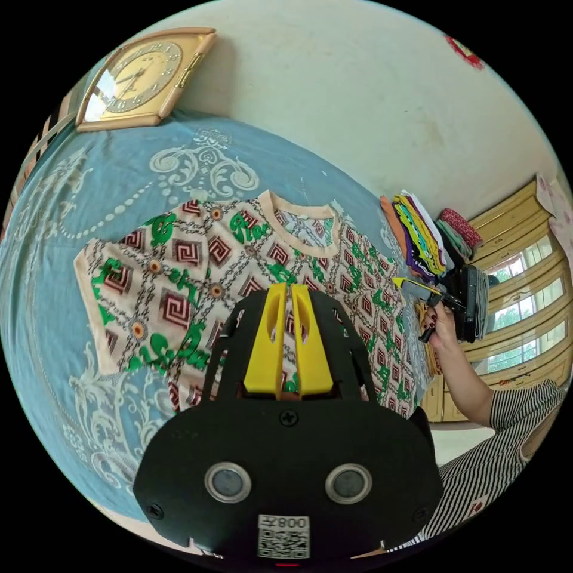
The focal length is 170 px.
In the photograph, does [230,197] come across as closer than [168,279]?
No

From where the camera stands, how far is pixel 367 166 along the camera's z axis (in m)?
0.615

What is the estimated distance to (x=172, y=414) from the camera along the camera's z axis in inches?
5.45

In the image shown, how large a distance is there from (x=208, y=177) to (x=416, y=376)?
82.2 cm

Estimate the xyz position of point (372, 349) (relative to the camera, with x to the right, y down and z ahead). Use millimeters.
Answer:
(196, 136, 347)

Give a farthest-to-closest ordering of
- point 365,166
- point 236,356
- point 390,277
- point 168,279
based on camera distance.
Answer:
point 365,166 → point 390,277 → point 168,279 → point 236,356

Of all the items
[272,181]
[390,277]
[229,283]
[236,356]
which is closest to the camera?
[236,356]

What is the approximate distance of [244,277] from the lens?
0.247 metres

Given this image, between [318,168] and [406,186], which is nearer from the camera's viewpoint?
[318,168]

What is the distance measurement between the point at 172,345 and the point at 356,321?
1.124 ft

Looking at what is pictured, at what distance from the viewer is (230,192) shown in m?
0.287

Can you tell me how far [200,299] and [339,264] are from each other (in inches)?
11.89

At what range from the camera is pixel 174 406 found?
14.3 centimetres

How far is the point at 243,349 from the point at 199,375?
145 millimetres

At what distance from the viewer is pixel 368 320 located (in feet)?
1.220

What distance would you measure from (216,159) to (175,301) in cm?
33.2

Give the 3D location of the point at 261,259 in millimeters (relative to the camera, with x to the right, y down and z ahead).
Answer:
(-44, -53, 274)

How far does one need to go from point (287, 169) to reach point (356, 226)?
0.277 meters

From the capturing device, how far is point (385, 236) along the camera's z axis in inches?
24.94

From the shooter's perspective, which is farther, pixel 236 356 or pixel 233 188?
pixel 233 188

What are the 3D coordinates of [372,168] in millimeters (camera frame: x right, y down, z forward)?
(412, -597, 621)

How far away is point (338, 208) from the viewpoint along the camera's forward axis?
469 mm

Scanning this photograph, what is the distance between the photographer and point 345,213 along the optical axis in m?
0.483
